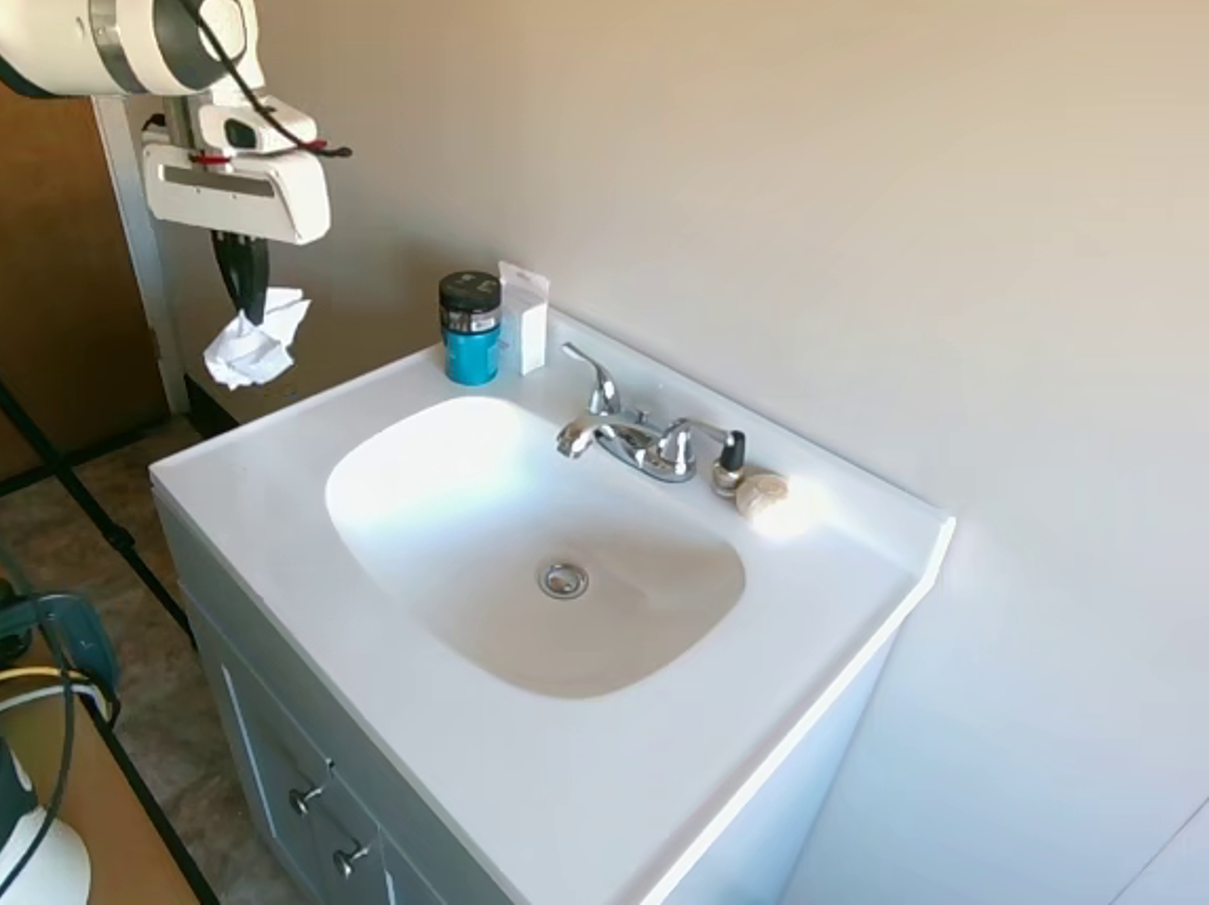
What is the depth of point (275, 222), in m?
0.724
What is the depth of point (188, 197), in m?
0.767
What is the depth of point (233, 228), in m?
0.755
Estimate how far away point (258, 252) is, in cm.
77.7
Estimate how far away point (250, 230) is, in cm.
74.5
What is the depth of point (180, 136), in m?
0.703
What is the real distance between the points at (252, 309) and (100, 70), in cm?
25.3
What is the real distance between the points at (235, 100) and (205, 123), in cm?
3.1
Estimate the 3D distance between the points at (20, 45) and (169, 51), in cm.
10.7
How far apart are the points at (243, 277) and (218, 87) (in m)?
0.173
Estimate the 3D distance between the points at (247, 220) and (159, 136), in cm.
13.2
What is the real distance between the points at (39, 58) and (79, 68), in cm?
2.7
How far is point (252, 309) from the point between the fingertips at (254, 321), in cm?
2.4
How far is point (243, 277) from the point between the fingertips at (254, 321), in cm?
5.2
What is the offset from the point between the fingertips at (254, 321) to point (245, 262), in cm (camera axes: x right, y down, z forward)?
0.7, -5.1, -4.5
